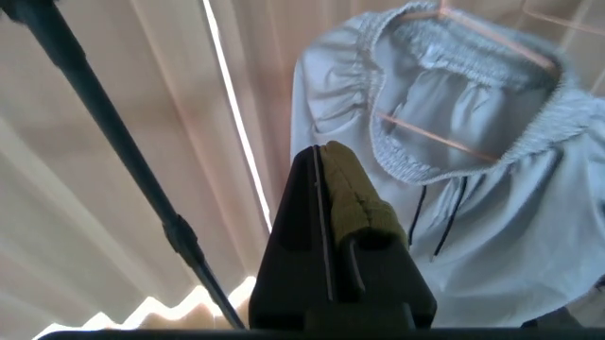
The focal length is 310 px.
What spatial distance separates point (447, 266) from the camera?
1.354 ft

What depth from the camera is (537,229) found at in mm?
294

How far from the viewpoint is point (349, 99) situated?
39.2 centimetres

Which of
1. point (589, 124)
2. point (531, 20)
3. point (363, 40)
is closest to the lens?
point (589, 124)

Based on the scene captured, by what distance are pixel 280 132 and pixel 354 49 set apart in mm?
343

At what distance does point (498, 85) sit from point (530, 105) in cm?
3.4

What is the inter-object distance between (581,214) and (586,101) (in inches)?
3.86

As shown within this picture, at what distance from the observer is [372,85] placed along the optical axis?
346 millimetres

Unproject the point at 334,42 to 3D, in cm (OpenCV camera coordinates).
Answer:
(4.2, -15.2, 36.9)

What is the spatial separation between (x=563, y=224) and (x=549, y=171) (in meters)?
0.052

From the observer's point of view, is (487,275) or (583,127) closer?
(583,127)

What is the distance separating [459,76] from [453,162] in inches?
3.74

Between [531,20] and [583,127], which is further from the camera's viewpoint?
[531,20]

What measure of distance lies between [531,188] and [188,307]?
114.6 centimetres

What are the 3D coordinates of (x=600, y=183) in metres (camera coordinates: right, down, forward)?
(0.250, 0.013, 0.251)

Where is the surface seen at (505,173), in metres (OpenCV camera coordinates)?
(0.202, 0.005, 0.298)

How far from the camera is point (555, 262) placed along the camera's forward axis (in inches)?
11.66

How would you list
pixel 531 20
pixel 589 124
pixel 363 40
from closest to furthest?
pixel 589 124, pixel 363 40, pixel 531 20

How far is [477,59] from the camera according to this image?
0.941 feet

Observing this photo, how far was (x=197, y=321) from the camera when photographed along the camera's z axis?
1083mm

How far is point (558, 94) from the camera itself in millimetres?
229

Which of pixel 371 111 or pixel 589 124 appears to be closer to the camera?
pixel 589 124

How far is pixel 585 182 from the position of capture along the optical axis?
0.818 ft
